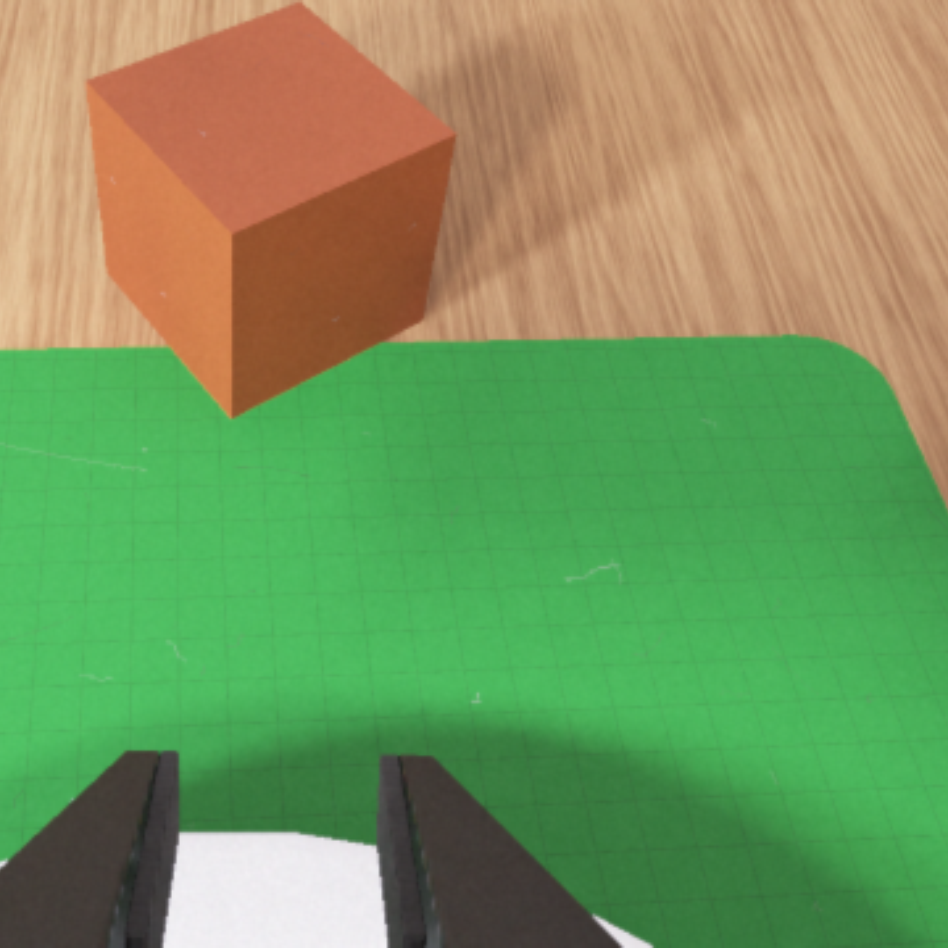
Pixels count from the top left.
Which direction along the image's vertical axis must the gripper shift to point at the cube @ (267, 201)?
up
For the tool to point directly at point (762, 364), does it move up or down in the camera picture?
up
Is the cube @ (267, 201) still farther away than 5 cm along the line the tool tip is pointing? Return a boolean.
true
